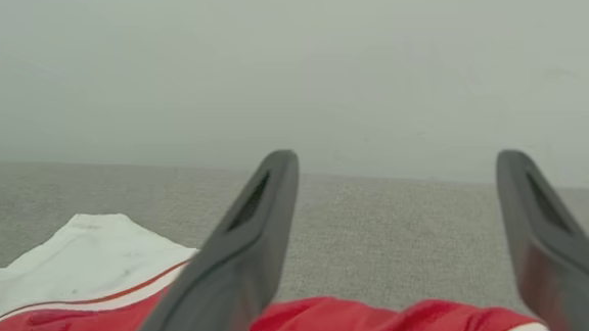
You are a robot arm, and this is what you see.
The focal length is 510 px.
the point at (365, 276) camera depth (cm): 33
the point at (579, 140) depth (from camera) (cm): 57
the point at (437, 246) vs the point at (102, 224) farther: point at (102, 224)
the point at (232, 325) distance from lens (cm): 8
Distance (the point at (365, 276), the point at (579, 140)) (cm): 40
3D dist the point at (102, 224) to the point at (232, 325) (cm): 36
more remote of the point at (55, 99) and the point at (148, 263): point at (55, 99)
